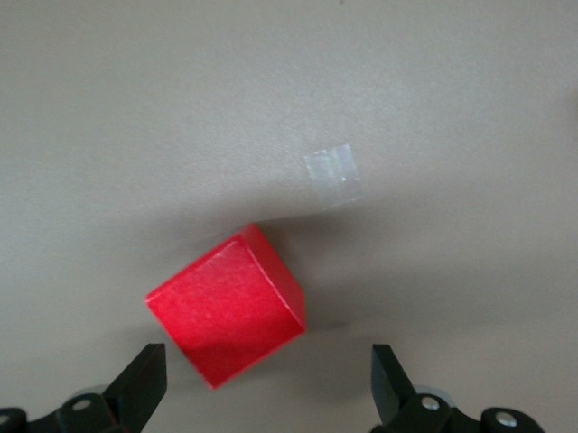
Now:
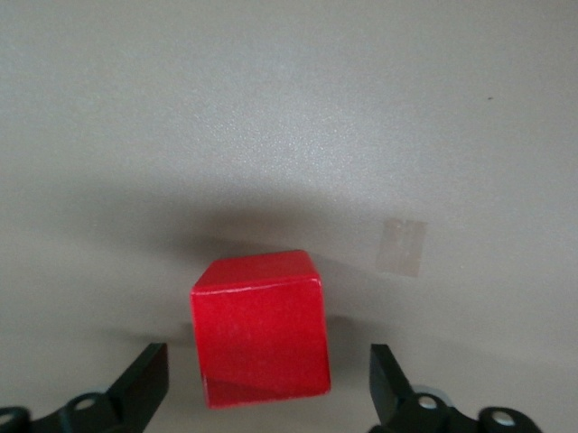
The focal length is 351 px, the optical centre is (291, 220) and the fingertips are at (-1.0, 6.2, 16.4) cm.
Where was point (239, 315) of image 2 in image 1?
[191, 300]
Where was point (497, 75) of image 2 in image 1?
out of view
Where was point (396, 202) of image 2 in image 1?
[308, 139]
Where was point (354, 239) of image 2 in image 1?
[288, 191]
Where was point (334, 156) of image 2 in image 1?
[231, 129]
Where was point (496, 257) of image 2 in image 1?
[429, 139]
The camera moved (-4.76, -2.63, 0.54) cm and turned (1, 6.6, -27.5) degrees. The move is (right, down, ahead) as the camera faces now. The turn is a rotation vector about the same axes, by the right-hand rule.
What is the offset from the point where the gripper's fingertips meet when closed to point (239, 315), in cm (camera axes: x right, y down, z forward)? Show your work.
In image 1: (191, 300)
Lens distortion: small
Corrected for the turn = (191, 300) rotated by (-1, -6.6, 27.5) degrees = (118, 242)
Shift in x = 118 − 239 = -121 px
Pixels from centre = 118 − 291 = -173 px
Depth = (focal length × move right − pixels from centre × move ahead) ÷ shift = (351 × (-4.76) − (-173) × 0.54) ÷ (-121) = (-1670.76 − (-93.42)) ÷ (-121) = -1577.34 ÷ (-121) = 13.0 cm
Right of the camera = (x − centre x) × depth ÷ focal length = (239 − 291) × 13.0 ÷ 351 = -1.9 cm
Down from the camera = (y − centre y) × depth ÷ focal length = (315 − 220) × 13.0 ÷ 351 = 3.5 cm
Offset = (right, down, depth) − fingertips = (-1.9, 3.5, 13.0) − (-1.0, 6.2, 16.4) = (-0.9, -2.7, -3.4) cm
Between the fingers? no
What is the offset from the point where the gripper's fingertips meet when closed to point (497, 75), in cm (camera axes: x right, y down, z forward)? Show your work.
In image 1: out of view, so can't triangulate
Depth by eye ≈ 17.4 cm
Right of the camera = (x − centre x) × depth ÷ focal length = (497 − 291) × 17.4 ÷ 351 = 10.2 cm
Down from the camera = (y − centre y) × depth ÷ focal length = (75 − 220) × 17.4 ÷ 351 = -7.2 cm
Offset = (right, down, depth) − fingertips = (10.2, -7.2, 17.4) − (-1.0, 6.2, 16.4) = (11.2, -13.4, 1.0) cm
Between the fingers? no
